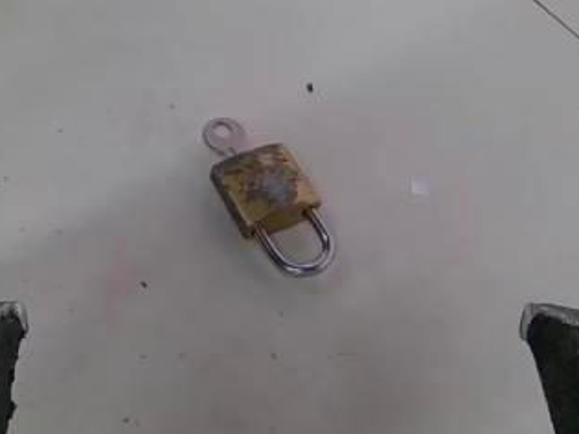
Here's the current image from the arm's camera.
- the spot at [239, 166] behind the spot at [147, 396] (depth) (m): 0.037
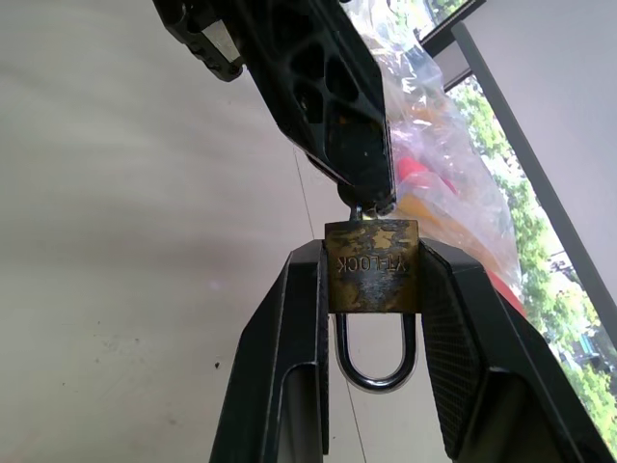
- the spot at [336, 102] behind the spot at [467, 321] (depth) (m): 0.028
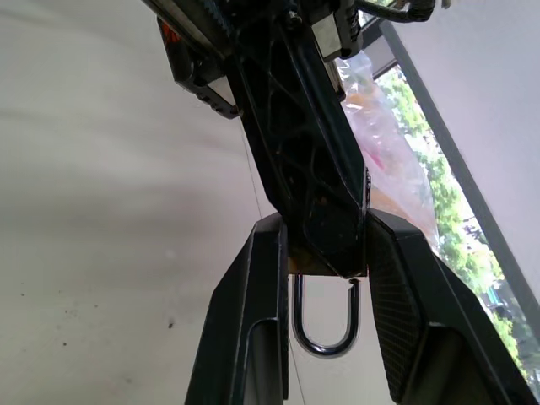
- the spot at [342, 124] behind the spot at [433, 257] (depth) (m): 0.022
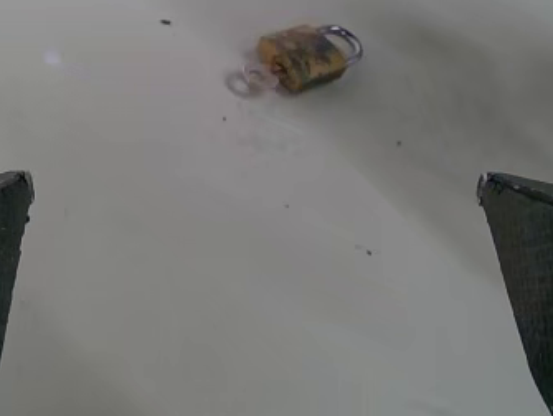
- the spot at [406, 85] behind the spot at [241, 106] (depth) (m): 0.042
